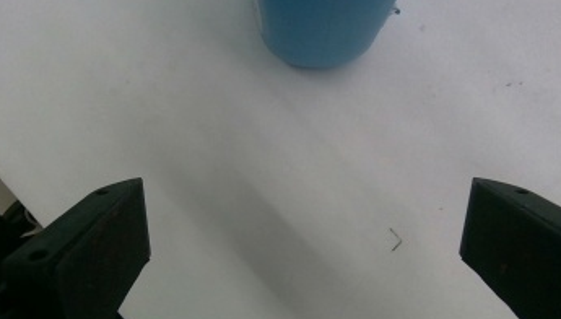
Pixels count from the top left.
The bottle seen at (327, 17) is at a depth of nine centimetres.
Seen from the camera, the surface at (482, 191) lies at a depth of nine centimetres.
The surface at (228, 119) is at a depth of fourteen centimetres.
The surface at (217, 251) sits fourteen centimetres from the camera.
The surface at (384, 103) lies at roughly fourteen centimetres from the camera.
